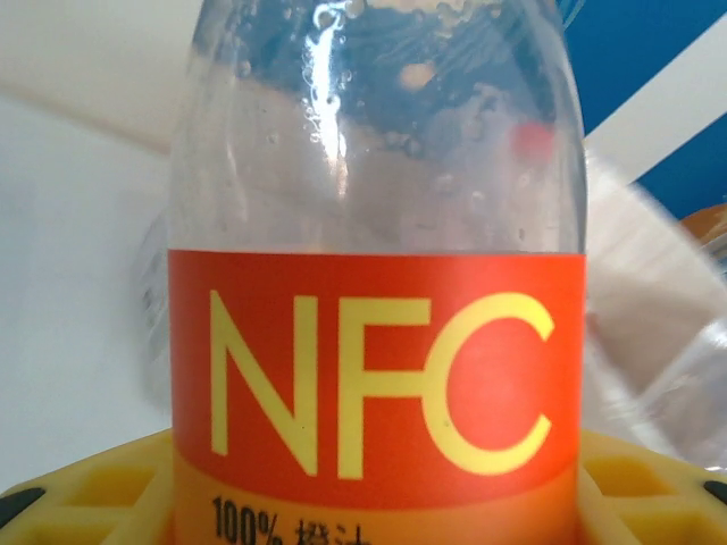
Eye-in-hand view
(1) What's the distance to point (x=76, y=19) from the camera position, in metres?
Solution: about 0.388 metres
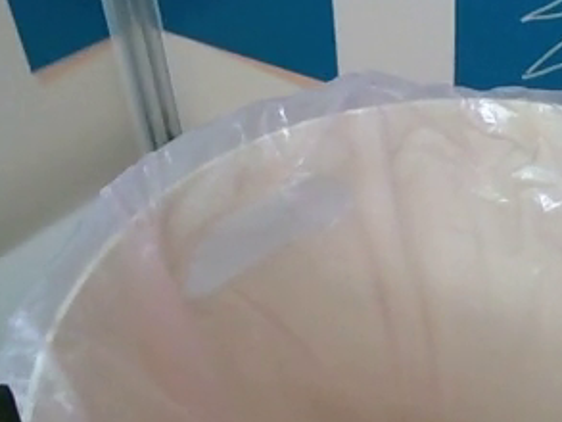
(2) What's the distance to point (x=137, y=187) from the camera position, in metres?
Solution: about 0.292 metres
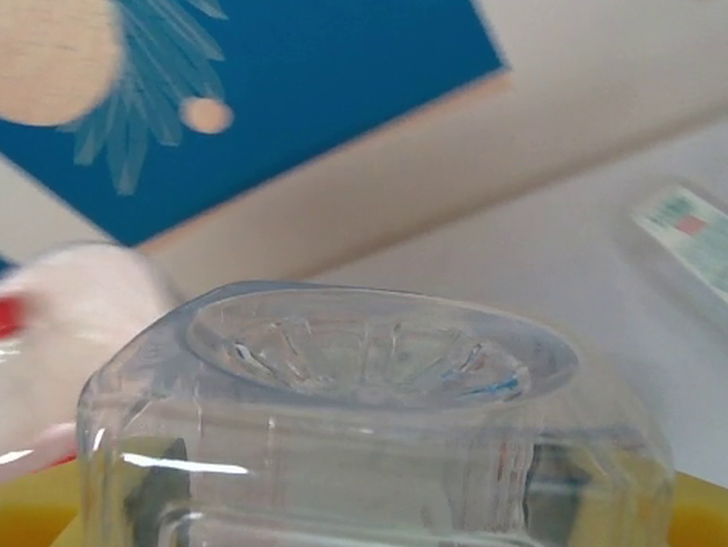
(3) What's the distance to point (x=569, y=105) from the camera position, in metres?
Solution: about 0.484 metres
